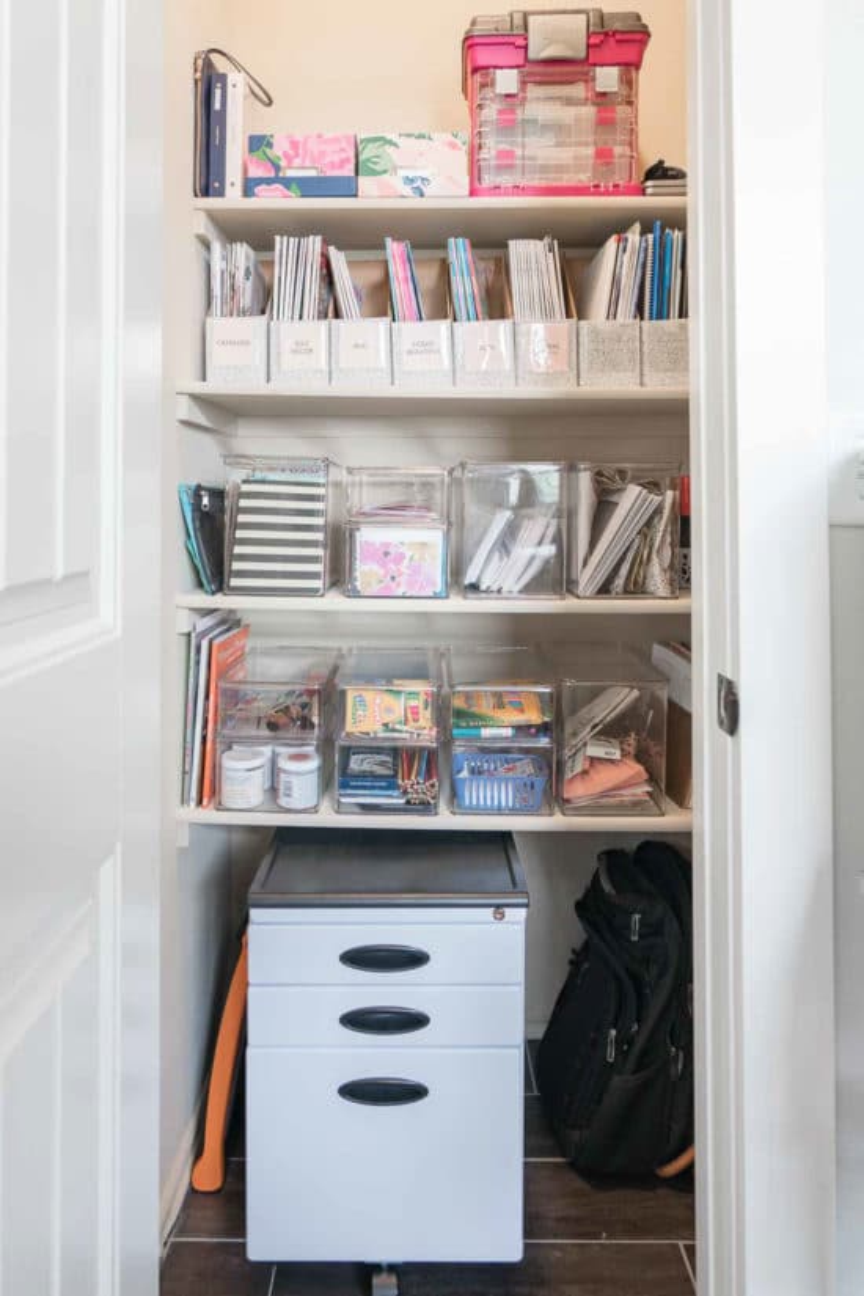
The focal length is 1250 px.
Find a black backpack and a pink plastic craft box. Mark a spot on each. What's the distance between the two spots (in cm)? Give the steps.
Black backpack: pixel (626, 1020), depth: about 188.4 cm
Pink plastic craft box: pixel (553, 102), depth: about 197.6 cm
Difference across the image: about 142.6 cm
Depth difference = 197.6 - 188.4 = 9.2 cm
Total distance = sqrt(difference across the image^2 + depth difference^2) = sqrt(142.6^2 + 9.2^2) = 142.9 cm
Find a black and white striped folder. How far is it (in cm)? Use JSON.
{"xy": [280, 530], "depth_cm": 194.2}
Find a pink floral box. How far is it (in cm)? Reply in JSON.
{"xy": [300, 167], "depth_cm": 195.7}
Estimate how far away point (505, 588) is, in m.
1.957
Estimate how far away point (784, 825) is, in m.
1.294
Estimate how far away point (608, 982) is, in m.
1.915
